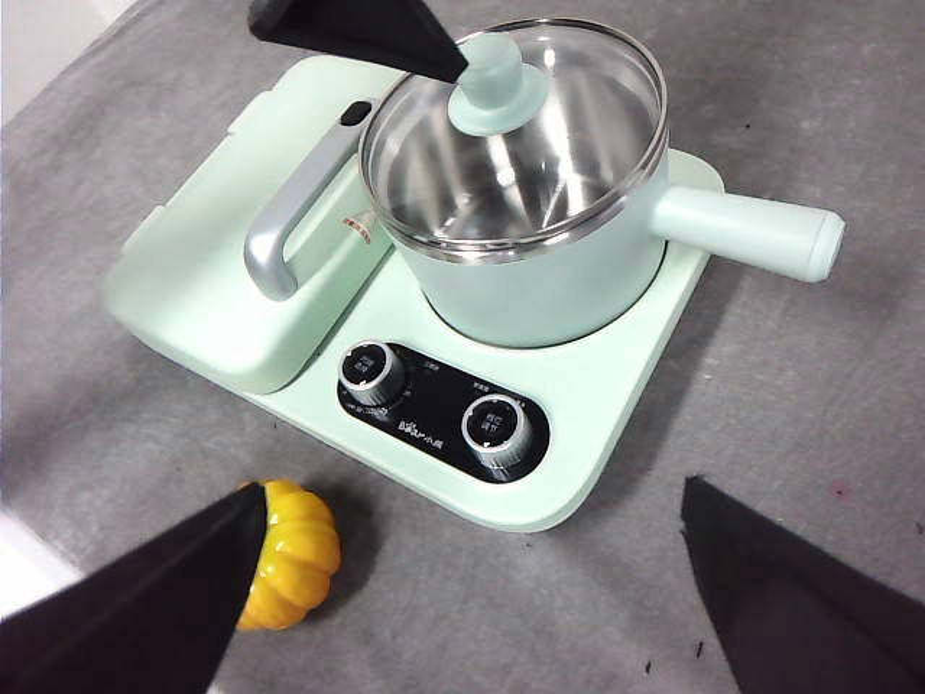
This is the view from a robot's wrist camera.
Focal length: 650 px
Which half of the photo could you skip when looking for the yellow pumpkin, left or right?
right

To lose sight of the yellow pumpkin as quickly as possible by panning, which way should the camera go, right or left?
right

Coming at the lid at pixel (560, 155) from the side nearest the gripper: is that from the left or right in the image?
left

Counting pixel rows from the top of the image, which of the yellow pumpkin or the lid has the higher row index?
the yellow pumpkin

